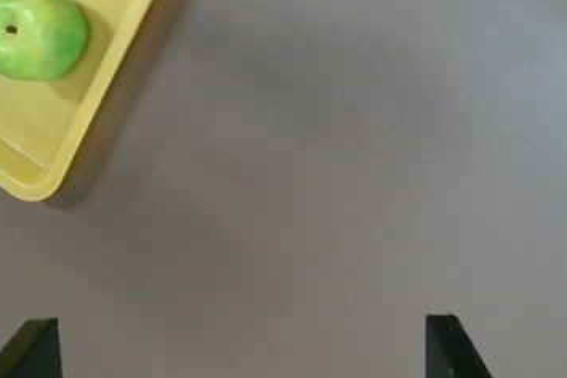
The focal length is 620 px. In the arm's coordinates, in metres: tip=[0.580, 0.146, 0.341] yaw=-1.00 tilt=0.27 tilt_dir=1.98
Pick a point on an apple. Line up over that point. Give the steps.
Apple: pixel (32, 31)
Spot straight below the gripper: (381, 145)
Gap right in the picture ≈ -0.260 m
Gap up in the picture ≈ 0.093 m
Picture right, in the arm's axes = (cos(yaw), sin(yaw)) = (cos(-1.00), sin(-1.00)) = (0.540, -0.841)
Picture up, in the arm's axes = (-sin(yaw), cos(yaw)) = (0.841, 0.540)
Move = gap right * picture right + gap up * picture up = -0.260 * (0.540, -0.841) + 0.093 * (0.841, 0.540) = (-0.062, 0.269) m
Target = tip + move = (0.580, 0.146) + (-0.062, 0.269) = (0.518, 0.415) m
Length of the move = sqrt((-0.062)^2 + 0.269^2) = 0.276 m
Lined up before moving (within 0.02 m)? 0.276 >= 0.02, so no
